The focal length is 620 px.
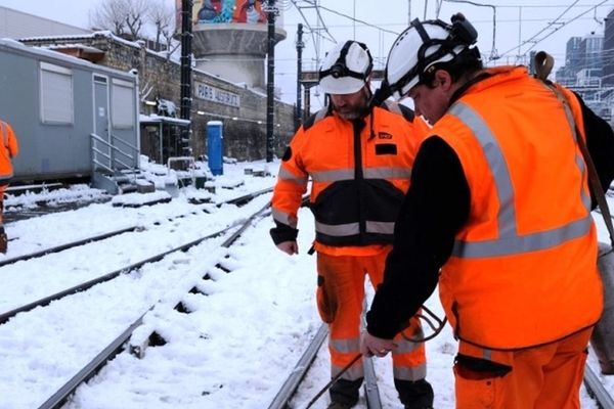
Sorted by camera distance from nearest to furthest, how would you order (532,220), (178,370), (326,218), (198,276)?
(532,220) → (326,218) → (178,370) → (198,276)

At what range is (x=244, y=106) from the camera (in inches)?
1650

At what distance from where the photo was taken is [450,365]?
4.57 meters

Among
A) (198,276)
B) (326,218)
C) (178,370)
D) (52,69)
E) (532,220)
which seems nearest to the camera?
(532,220)

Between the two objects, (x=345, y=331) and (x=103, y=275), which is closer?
(x=345, y=331)

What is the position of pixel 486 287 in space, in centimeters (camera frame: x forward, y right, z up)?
(208, 60, -28)

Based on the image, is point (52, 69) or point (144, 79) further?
point (144, 79)

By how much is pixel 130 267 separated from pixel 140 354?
3.37 m

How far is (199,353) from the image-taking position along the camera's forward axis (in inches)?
191

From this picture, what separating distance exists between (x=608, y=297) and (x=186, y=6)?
17.6m

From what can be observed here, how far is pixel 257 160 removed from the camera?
4550 centimetres

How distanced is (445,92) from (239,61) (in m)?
49.7

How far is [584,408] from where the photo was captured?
391cm

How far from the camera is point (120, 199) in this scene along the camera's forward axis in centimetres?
1430

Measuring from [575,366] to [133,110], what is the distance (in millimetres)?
18759

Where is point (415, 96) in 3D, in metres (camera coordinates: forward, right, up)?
(2.40, 0.42, 0.42)

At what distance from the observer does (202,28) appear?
4903 cm

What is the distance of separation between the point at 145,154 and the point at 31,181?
11.3 m

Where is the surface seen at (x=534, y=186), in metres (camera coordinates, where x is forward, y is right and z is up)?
(2.04, 0.75, 0.06)

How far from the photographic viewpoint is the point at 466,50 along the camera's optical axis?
2324mm

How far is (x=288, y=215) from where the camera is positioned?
398 cm

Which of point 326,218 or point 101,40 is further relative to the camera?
point 101,40

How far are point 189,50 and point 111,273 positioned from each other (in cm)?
1279
